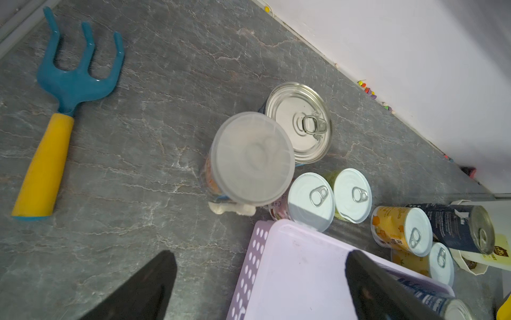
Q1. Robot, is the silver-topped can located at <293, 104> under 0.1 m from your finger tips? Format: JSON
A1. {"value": false}

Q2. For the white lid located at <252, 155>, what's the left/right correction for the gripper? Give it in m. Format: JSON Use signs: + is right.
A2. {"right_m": -0.004}

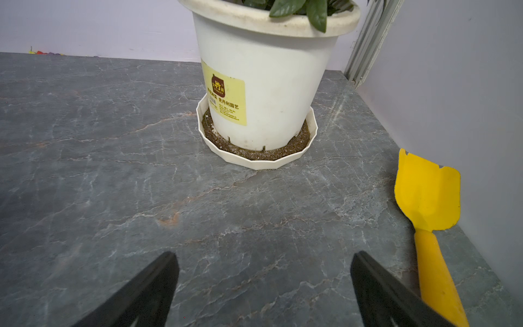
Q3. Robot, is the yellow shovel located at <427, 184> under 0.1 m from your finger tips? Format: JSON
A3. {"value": false}

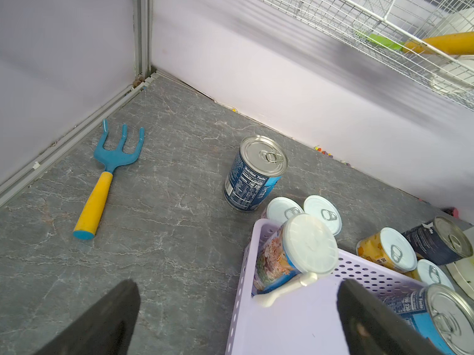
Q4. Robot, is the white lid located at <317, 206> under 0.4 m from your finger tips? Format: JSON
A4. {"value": true}

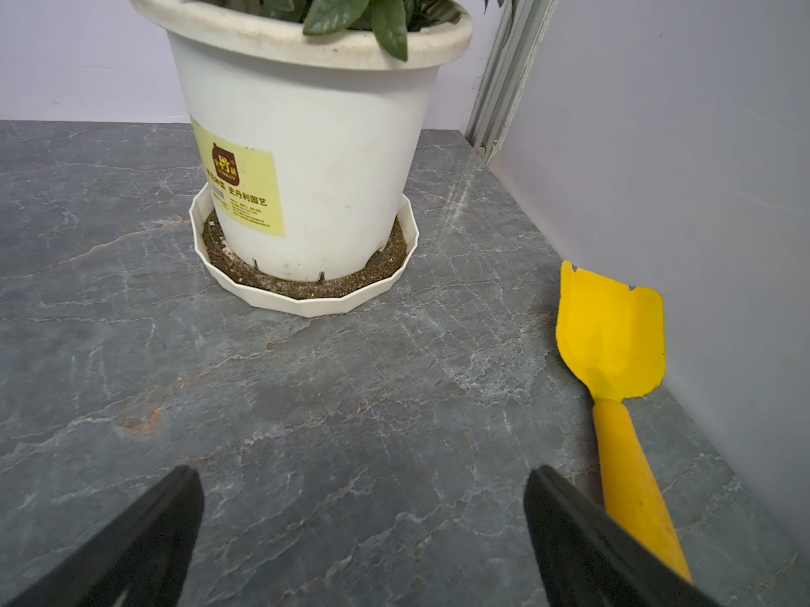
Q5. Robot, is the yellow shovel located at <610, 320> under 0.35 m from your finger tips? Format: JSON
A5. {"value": true}

